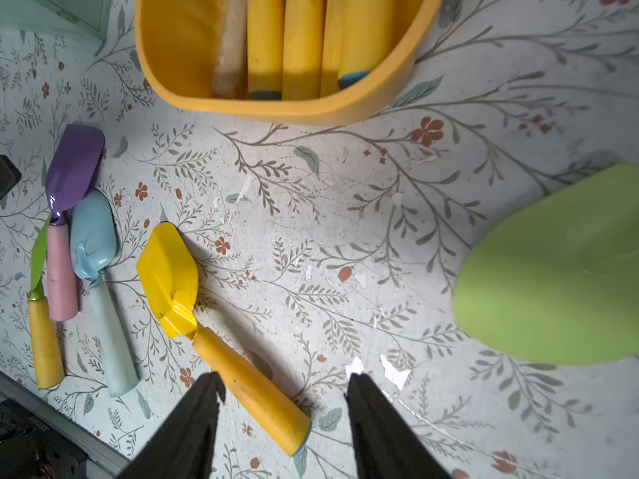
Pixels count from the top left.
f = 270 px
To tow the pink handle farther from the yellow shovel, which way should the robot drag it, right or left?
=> left
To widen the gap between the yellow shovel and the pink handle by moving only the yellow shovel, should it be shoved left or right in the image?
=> right
